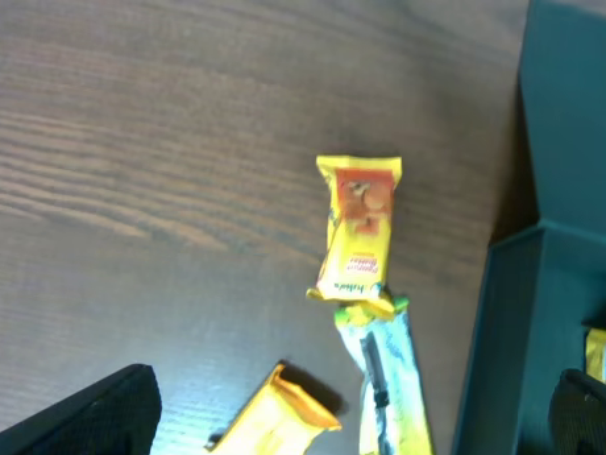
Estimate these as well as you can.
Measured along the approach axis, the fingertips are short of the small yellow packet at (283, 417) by 5.1 in.
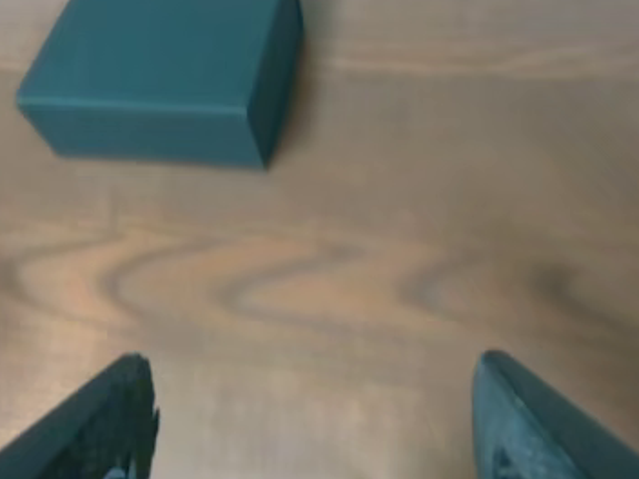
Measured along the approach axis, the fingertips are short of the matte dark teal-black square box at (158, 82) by 14.9 in.
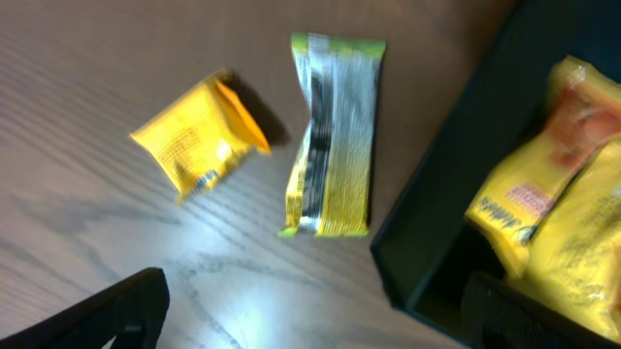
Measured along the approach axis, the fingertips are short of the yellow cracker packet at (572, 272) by 2.3 in.
